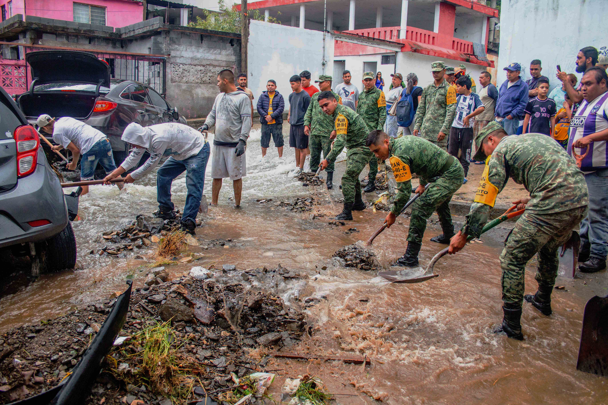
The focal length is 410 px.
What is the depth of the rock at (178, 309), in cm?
286.9
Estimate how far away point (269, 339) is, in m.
2.883
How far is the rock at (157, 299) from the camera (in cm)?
302.9
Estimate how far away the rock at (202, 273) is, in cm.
367.0
